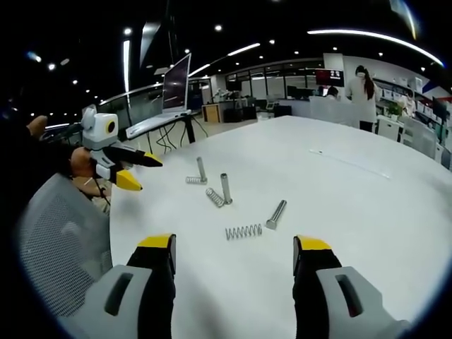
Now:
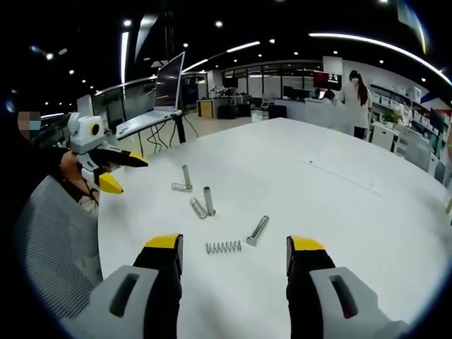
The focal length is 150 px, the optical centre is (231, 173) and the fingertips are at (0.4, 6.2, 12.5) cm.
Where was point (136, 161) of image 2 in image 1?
[150, 161]
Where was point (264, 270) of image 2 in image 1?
[281, 257]
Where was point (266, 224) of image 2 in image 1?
[284, 208]
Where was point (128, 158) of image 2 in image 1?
[143, 158]
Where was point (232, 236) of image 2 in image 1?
[251, 220]
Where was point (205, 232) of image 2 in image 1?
[223, 219]
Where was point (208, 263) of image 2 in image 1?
[225, 250]
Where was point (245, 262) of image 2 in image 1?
[264, 247]
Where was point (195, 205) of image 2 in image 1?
[212, 195]
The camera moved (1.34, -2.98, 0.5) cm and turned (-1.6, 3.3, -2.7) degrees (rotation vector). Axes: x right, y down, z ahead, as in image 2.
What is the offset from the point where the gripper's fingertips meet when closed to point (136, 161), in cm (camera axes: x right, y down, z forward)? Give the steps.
In image 1: (150, 161)
Lens distortion: too large to triangulate
Depth by eye ≈ 24.2 cm
Right of the camera ≈ -18.0 cm
Down from the camera ≈ -2.2 cm
From the fingertips = (right, down, depth) - fingertips = (-18.0, -2.2, 24.2) - (0.4, 6.2, 12.5) = (-18.4, -8.4, 11.7) cm
If I closed now, would that point be between the fingertips? no
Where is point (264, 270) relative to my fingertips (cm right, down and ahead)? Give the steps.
In image 1: (281, 257)
Lens distortion: too large to triangulate
Depth by eye ≈ 16.9 cm
Right of the camera ≈ 4.4 cm
Down from the camera ≈ 13.3 cm
From the fingertips = (right, down, depth) - fingertips = (4.4, 13.3, 16.9) - (0.4, 6.2, 12.5) = (4.0, 7.1, 4.4) cm
If I closed now, would that point be between the fingertips? no
